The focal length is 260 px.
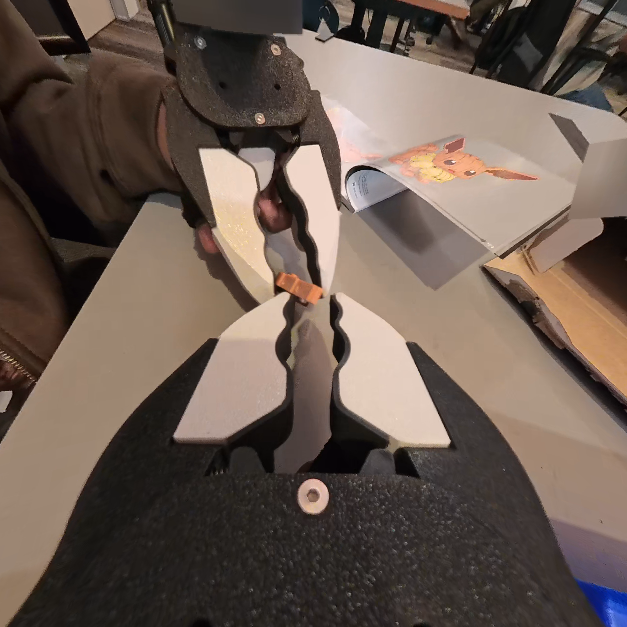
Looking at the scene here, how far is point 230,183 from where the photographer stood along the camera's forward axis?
140 mm

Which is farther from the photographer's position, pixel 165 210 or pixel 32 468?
pixel 165 210

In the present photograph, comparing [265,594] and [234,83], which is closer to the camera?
[265,594]

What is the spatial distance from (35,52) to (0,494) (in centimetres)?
36.1

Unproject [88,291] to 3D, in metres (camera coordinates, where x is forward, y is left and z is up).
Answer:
(0.250, 0.214, 0.021)

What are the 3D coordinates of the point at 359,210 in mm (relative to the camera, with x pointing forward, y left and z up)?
(272, -47, 107)

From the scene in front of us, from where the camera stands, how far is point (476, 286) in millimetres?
254

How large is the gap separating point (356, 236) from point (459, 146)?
125 mm

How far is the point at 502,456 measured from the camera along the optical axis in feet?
0.202

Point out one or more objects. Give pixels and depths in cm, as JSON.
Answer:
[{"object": "open booklet", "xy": [458, 176], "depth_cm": 21.7}]

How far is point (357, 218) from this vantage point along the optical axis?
0.271m

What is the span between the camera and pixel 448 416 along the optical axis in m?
0.070

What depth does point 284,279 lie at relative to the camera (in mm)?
150

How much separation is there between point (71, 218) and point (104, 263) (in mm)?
51

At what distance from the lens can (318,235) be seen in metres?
0.159

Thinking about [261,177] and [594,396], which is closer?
[261,177]

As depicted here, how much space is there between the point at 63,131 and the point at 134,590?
1.067ft

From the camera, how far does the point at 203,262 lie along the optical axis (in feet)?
0.707
